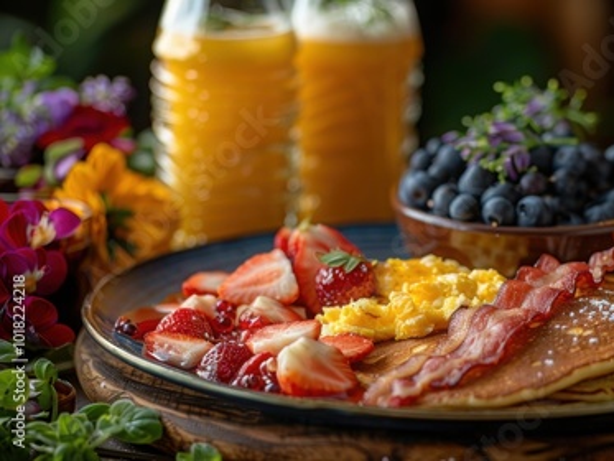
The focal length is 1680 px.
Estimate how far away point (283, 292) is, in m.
0.67
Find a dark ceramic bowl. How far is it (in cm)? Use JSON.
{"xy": [524, 237], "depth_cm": 69.8}
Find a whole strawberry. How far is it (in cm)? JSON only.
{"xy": [344, 279], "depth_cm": 66.4}
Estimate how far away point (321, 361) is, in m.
0.59
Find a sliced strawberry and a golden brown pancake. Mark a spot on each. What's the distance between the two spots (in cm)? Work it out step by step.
Sliced strawberry: at (310, 259), depth: about 68.6 cm
Golden brown pancake: at (575, 344), depth: about 59.3 cm
Offset in the image plane: about 10.3 cm
Depth offset = 68.6 - 59.3 = 9.3 cm
Distance = sqrt(offset in the image plane^2 + depth offset^2) = sqrt(10.3^2 + 9.3^2) = 13.9 cm
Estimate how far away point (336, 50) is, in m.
0.88
